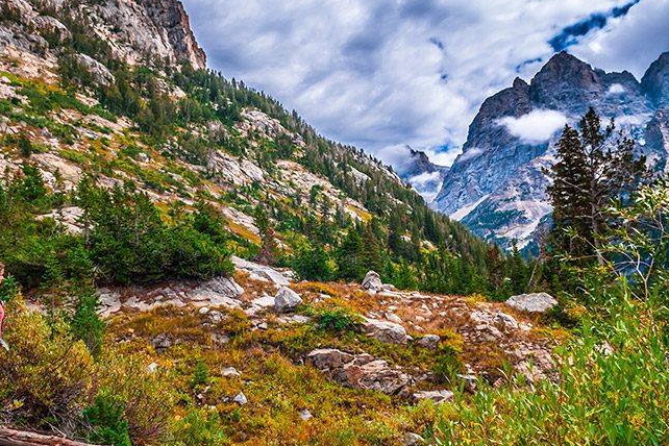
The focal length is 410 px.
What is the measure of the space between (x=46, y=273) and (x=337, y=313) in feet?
41.3

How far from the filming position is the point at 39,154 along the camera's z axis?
62124mm

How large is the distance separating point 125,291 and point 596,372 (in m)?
20.9

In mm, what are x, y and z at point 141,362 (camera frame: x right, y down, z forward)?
(-4362, 3135, 8860)

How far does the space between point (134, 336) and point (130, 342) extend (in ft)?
2.23

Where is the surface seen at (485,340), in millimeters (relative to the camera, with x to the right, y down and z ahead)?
(6003, 4732, 16687)

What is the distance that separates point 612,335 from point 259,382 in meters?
11.4

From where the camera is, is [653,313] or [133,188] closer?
[653,313]

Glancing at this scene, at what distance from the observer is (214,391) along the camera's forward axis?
1185cm

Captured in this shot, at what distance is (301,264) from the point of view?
56370mm

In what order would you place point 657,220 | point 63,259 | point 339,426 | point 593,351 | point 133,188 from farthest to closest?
point 133,188, point 63,259, point 339,426, point 657,220, point 593,351

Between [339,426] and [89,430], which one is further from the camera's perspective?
[339,426]

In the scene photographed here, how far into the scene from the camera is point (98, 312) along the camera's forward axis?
1720 centimetres

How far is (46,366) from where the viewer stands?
732 cm

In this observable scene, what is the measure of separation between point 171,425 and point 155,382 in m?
1.01

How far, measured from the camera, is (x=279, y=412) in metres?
11.2

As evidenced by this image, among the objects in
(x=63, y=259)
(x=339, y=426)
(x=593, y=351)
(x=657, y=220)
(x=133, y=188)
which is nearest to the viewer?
(x=593, y=351)

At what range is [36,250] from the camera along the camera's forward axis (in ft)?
61.1

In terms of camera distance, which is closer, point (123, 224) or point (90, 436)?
point (90, 436)

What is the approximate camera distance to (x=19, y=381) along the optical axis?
7.15 meters

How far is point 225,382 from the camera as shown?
12.4m

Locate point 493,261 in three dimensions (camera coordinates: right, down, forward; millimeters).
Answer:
(26024, 6356, 68796)

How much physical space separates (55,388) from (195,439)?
322 cm
